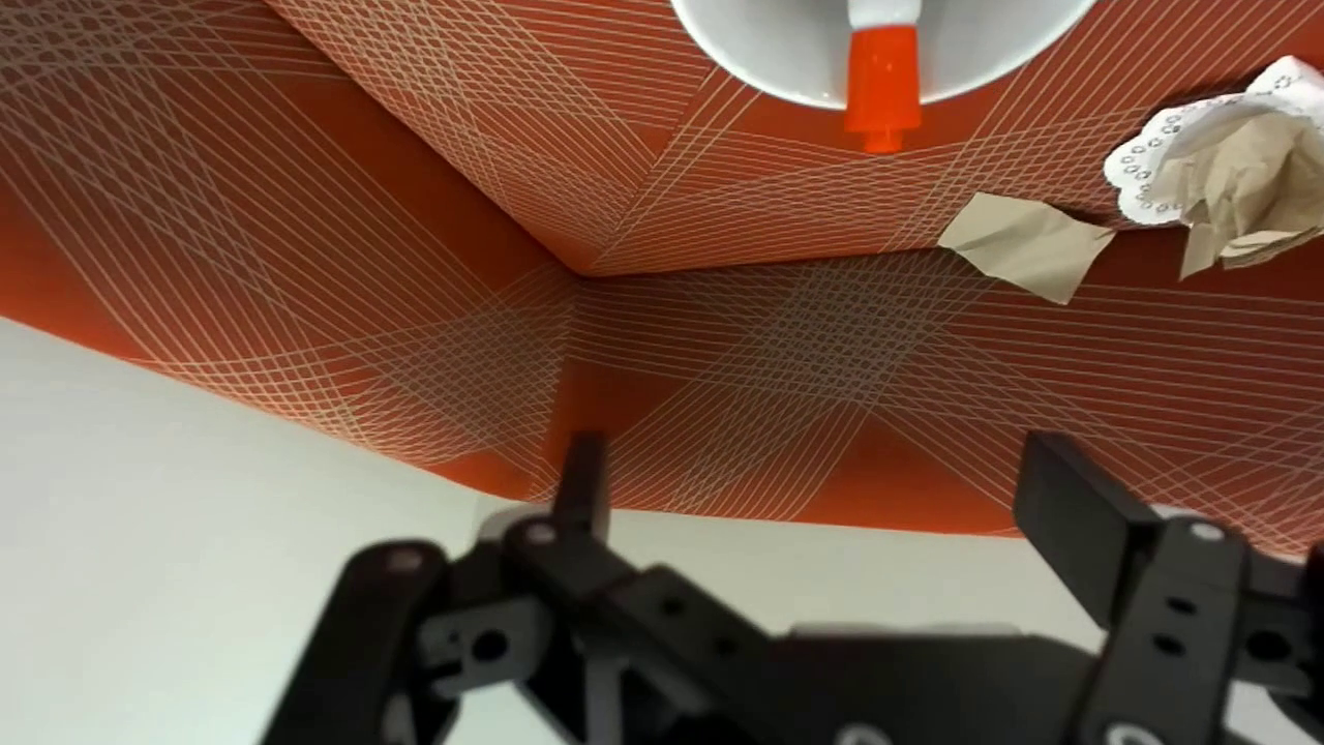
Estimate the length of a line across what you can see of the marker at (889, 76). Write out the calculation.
Physical span ≈ 1.9 cm
Edge pixels: (847, 76), (919, 76)
Span in the image = 919 - 847 = 72 px
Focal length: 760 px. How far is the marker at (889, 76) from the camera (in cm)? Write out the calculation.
Distance = focal length * physical span / span in the image = 760 * 1.9 / 72 = 20.1 cm
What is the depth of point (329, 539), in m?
1.000
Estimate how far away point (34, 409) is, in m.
0.718
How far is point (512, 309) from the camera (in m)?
1.063
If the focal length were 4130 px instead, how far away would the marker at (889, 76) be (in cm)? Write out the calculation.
Distance = focal length * physical span / span in the image = 4130 * 1.9 / 72 = 109.0 cm
